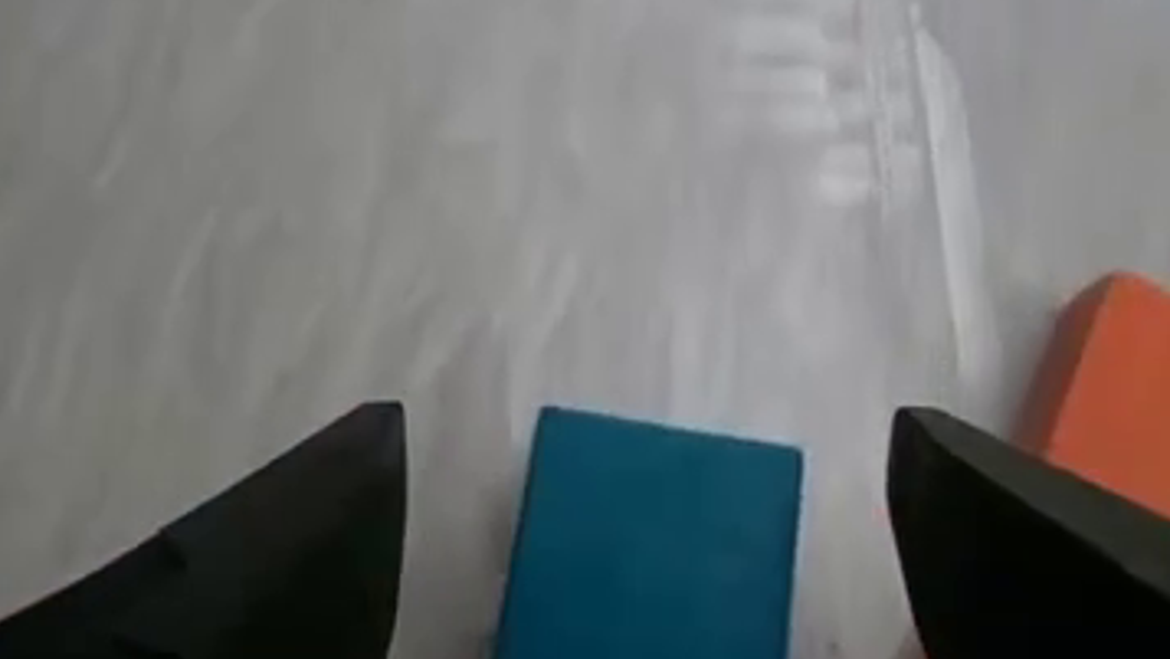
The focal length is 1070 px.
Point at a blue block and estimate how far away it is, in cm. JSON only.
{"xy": [657, 539], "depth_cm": 11.1}
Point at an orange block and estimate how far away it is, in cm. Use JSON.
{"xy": [1151, 404], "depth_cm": 13.2}
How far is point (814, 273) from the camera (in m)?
0.155
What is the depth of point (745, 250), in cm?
15.6
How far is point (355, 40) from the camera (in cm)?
17.0
